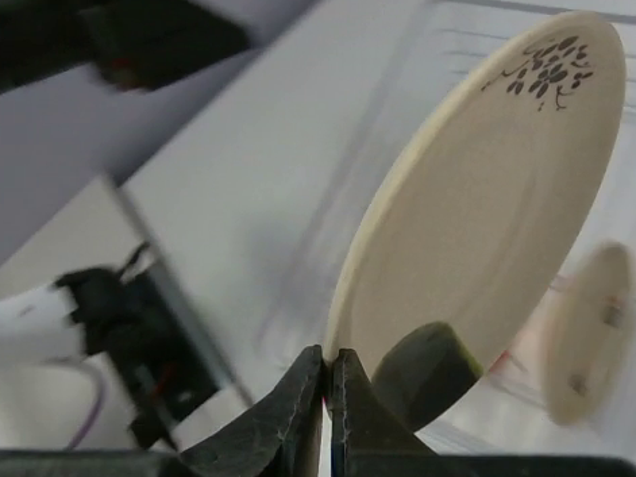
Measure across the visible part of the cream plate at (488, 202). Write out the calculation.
Actual span ~ 10.7 cm
Edge pixels: (411, 330), (590, 12)
Span in pixels = sqrt((590 - 411)**2 + (330 - 12)**2) = 365 px
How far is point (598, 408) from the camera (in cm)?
46.2
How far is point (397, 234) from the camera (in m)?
0.16
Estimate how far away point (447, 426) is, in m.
0.51
